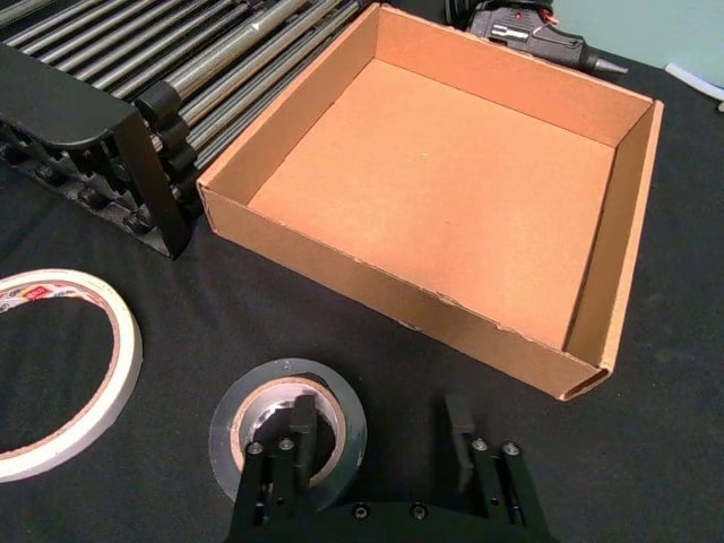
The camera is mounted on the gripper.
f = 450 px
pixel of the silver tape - 341,406
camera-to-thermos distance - thermos not visible
